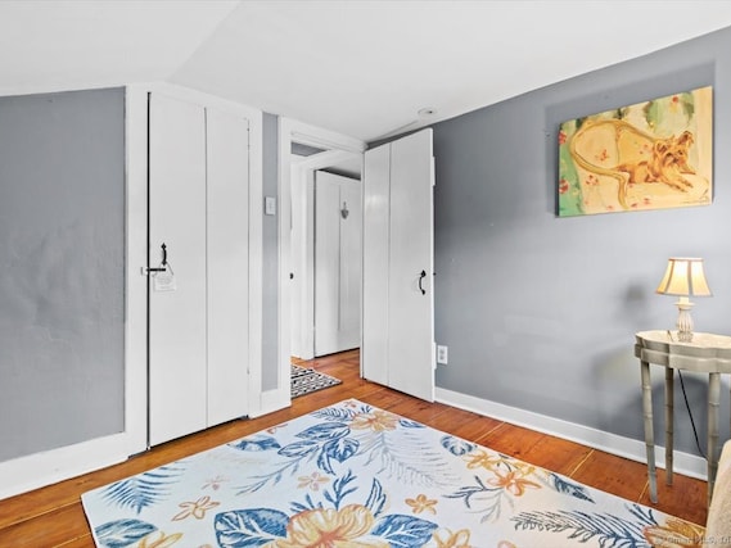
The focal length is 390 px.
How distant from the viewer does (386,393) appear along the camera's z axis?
320cm

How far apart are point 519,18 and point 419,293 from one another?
1.81 m

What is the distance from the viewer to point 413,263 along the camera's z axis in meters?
3.04

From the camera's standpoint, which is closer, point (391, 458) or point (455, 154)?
point (391, 458)

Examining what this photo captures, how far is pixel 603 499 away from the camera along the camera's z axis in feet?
5.79

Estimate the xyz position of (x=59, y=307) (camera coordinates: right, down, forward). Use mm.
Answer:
(-1549, 168, 1960)

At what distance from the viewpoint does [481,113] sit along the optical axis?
9.02ft

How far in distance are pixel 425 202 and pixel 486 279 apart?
0.71 metres

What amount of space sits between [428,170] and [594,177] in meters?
1.08

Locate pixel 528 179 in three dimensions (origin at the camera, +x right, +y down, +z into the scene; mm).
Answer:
(1035, -605, 2508)

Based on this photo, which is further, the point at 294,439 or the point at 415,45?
the point at 294,439

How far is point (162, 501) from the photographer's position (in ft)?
5.73

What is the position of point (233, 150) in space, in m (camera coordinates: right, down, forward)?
(-0.89, -0.83, 2.62)

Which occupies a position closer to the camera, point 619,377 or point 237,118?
point 619,377

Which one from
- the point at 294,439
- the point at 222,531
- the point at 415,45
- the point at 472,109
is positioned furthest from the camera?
the point at 472,109

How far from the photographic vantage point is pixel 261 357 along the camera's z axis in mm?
2803

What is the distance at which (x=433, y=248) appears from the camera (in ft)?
9.84

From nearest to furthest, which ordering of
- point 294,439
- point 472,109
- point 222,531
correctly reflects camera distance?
point 222,531 < point 294,439 < point 472,109

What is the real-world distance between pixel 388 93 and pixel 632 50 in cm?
133

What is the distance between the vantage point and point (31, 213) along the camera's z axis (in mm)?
1878

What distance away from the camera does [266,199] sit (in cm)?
281

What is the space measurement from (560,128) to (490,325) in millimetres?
1310

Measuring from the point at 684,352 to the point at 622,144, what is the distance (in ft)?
3.70
